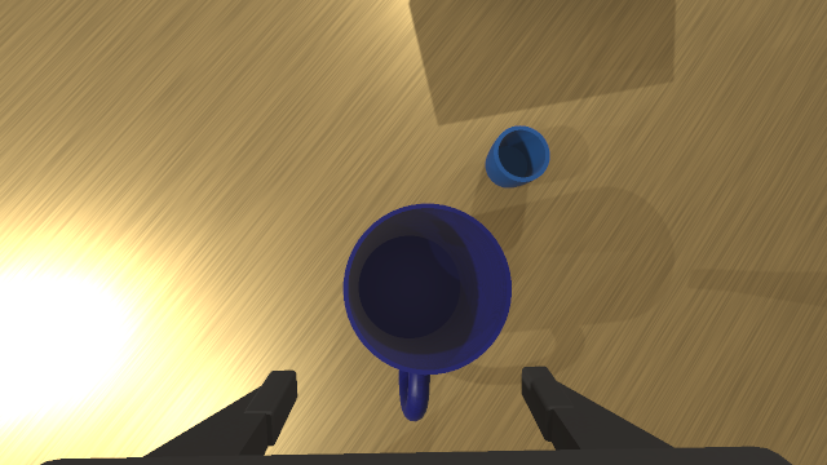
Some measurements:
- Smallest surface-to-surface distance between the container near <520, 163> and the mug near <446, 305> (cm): 5.3 cm
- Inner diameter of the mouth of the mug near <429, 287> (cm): 6.9 cm
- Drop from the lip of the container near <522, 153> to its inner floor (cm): 2.6 cm
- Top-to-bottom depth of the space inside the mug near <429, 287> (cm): 8.7 cm
